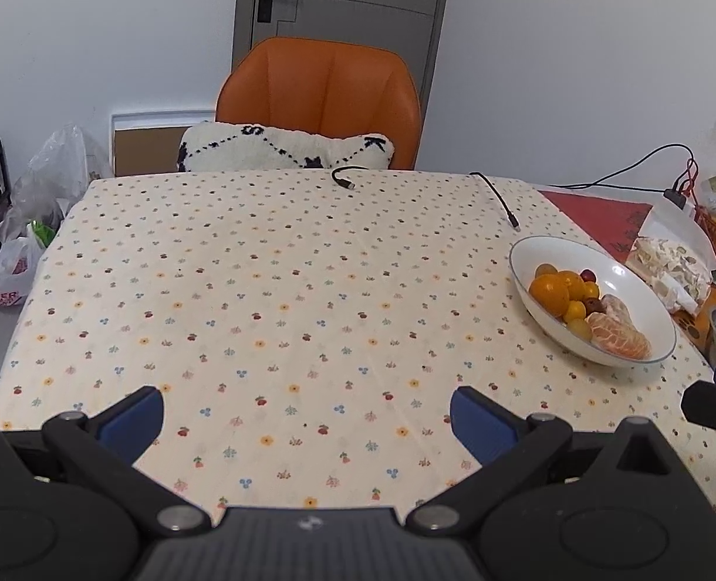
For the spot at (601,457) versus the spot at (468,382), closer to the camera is the spot at (601,457).
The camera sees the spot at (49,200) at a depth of 1296 mm.
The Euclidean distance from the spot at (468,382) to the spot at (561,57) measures 1250 mm.
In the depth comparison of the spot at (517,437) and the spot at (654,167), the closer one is the spot at (517,437).
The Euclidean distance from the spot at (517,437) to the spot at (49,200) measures 1719 mm.
